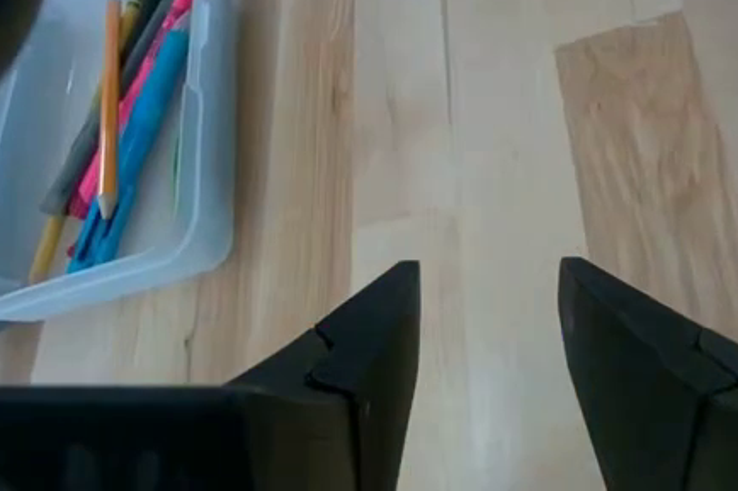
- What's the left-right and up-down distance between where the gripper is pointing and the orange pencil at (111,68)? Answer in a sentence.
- I'd say 18.9 centimetres to the left and 1.7 centimetres up.
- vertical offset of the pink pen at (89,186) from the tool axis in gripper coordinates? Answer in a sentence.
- The TCP, moving up or down in gripper coordinates to center on the pink pen at (89,186), needs to go 3.2 centimetres down.
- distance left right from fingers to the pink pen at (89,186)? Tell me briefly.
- 18.1 centimetres to the left.
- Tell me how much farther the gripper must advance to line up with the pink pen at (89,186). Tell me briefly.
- Around 15.1 centimetres to go.
